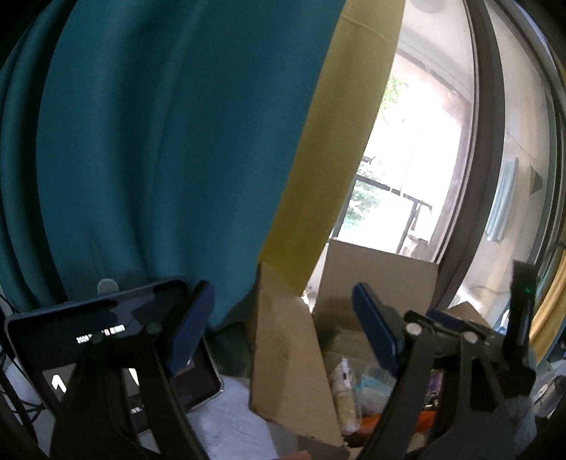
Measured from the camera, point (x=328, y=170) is 20.6 cm away.
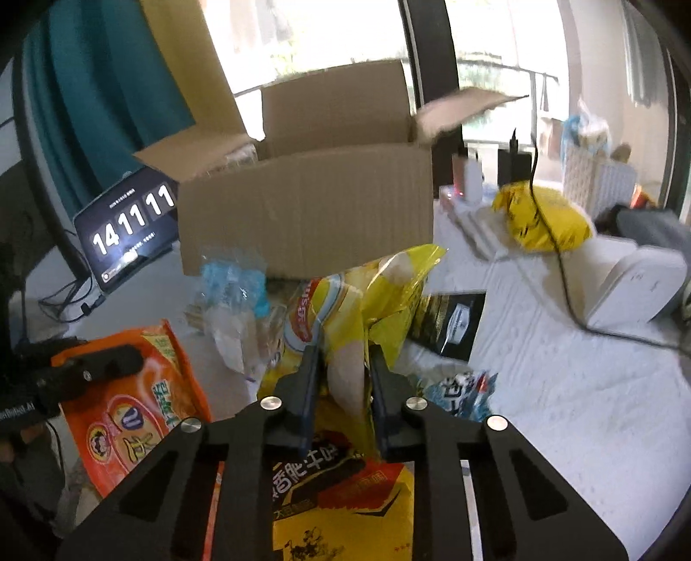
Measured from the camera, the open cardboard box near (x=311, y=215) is 22.5 cm away.
